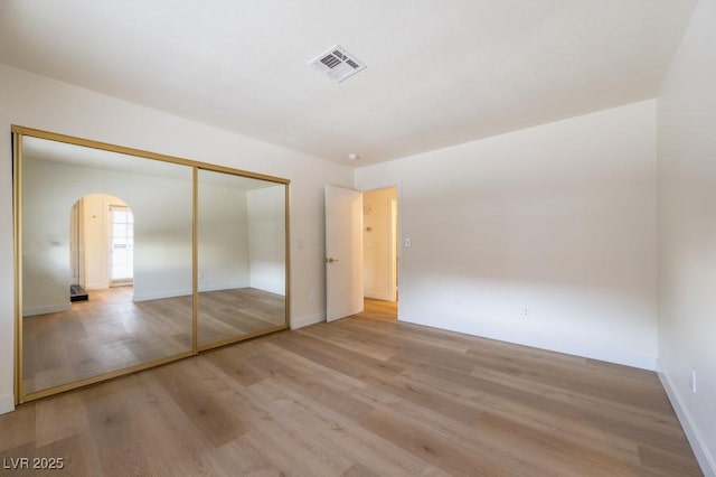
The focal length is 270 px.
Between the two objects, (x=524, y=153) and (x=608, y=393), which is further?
(x=524, y=153)

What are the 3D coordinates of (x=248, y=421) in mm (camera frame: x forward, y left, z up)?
(1872, 761, -1276)

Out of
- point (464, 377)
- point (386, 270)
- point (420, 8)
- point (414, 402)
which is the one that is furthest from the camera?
point (386, 270)

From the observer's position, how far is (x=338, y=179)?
464cm

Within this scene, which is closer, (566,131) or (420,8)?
(420,8)

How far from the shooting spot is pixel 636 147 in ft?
8.47

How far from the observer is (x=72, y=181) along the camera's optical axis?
8.03ft

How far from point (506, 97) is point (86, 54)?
10.8 feet

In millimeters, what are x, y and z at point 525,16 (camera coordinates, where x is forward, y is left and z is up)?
(1544, -962, 1278)

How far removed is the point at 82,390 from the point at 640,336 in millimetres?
5063

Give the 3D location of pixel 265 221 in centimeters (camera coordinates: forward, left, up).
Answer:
(388, 133, 25)

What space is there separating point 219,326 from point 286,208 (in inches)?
70.4

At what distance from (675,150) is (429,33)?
79.0 inches

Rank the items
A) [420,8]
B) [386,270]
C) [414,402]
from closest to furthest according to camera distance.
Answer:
1. [420,8]
2. [414,402]
3. [386,270]

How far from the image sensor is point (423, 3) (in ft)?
4.80

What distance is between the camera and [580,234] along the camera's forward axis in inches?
112

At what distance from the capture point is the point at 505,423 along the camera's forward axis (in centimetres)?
183

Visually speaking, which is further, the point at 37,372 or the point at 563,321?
the point at 563,321

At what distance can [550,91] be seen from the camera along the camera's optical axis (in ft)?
7.64

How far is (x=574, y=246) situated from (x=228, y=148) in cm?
409

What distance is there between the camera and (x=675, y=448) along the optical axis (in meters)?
1.59

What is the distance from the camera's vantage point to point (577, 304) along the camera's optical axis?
2.86 metres

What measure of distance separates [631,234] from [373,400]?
2891 mm
